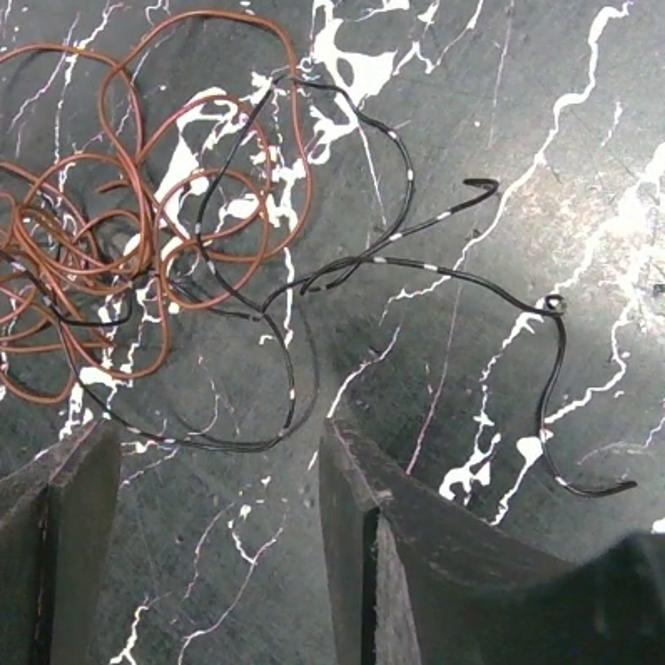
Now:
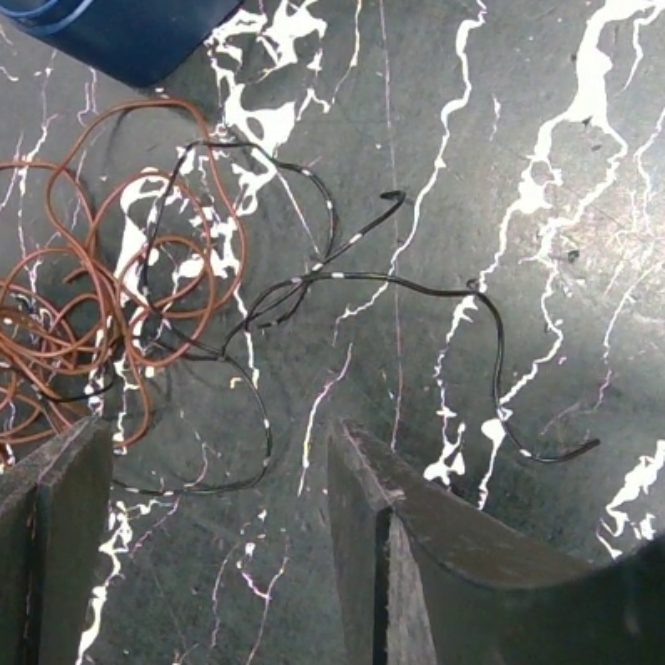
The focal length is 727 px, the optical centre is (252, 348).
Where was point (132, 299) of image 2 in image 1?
[170, 227]
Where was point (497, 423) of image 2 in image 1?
[534, 442]
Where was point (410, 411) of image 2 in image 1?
[445, 410]
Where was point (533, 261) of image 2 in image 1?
[615, 285]
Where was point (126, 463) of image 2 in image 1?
[129, 397]
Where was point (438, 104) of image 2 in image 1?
[554, 93]
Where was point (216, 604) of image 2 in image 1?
[198, 557]
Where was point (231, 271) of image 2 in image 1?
[285, 221]
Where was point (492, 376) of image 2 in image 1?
[540, 394]
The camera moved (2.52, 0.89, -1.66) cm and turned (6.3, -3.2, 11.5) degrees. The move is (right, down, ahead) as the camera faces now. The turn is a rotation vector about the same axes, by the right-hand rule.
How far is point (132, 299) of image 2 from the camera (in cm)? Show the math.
In image 1: (170, 227)
Lens distortion: small
With the camera's turn undone = (170, 227) rotated by (-6.3, 3.2, -11.5) degrees = (197, 322)
Shift in x = 197 - 132 = 65 px
Pixels from centre = 197 - 252 = -55 px
Depth = (focal length · move right - pixels from centre · move ahead) / shift = (727 · 2.52 - (-55) · (-1.66)) / 65 = (1832.04 - 91.3) / 65 = 1740.74 / 65 = 26.8 cm
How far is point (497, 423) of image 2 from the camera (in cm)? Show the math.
In image 1: (534, 442)
Lens distortion: small
With the camera's turn undone = (534, 442) rotated by (-6.3, 3.2, -11.5) degrees = (609, 462)
Shift in x = 609 - 497 = 112 px
Pixels from centre = 609 - 252 = 357 px
Depth = (focal length · move right - pixels from centre · move ahead) / shift = (727 · 2.52 - 357 · (-1.66)) / 112 = (1832.04 - (-592.62)) / 112 = 2424.66 / 112 = 21.6 cm
